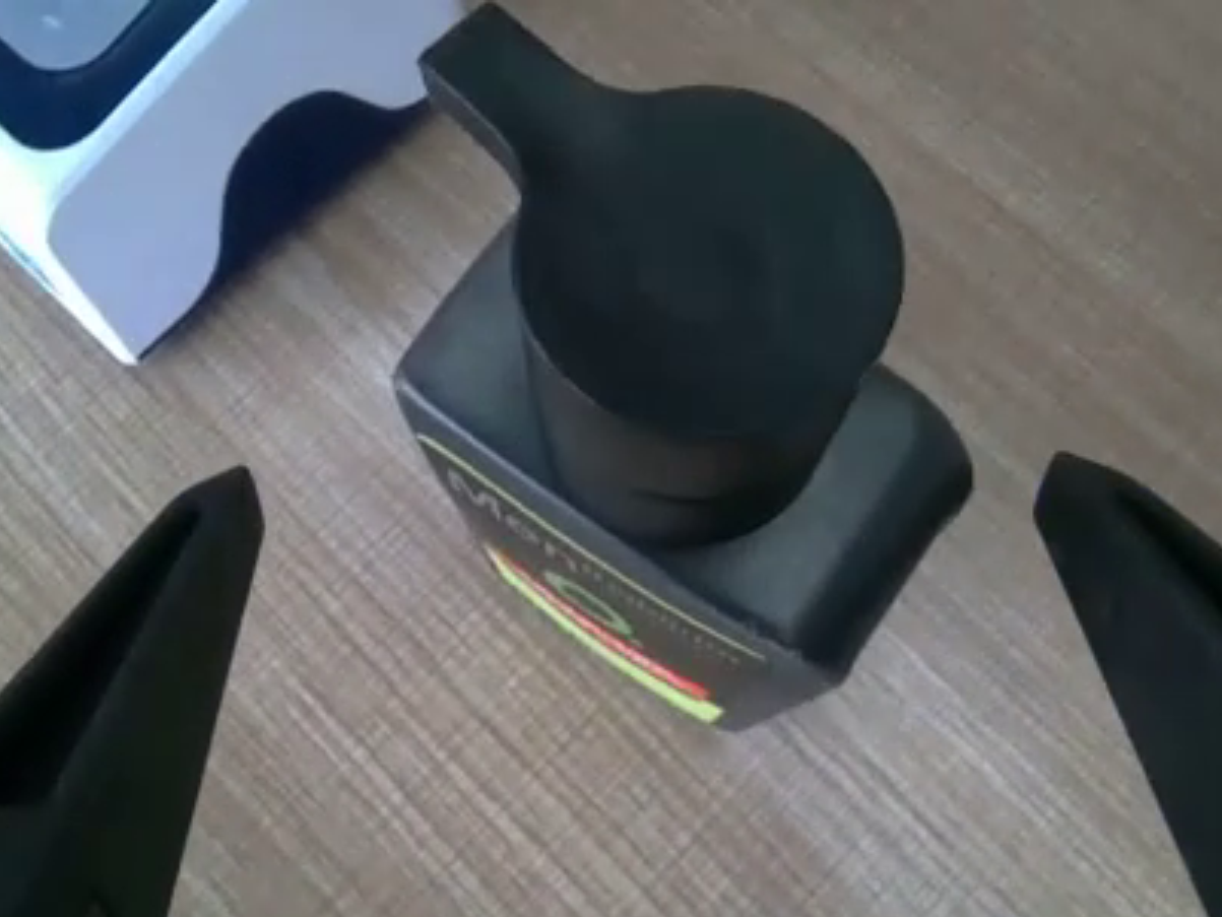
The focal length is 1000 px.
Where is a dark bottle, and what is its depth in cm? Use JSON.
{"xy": [702, 473], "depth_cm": 8.7}
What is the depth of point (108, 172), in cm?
18.1
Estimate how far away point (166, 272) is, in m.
0.208
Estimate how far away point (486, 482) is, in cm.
12.2
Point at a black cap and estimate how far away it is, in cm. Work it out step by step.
Position in the image: (708, 233)
Endpoints: (520, 301), (875, 182)
Size in pixels = √((875 − 520)² + (301 − 182)²) = 374 px
Actual size ≈ 3.1 cm
Distance from the camera = focal length × actual size / size in pixels = 1000 × 3.1 / 374 = 8.3 cm
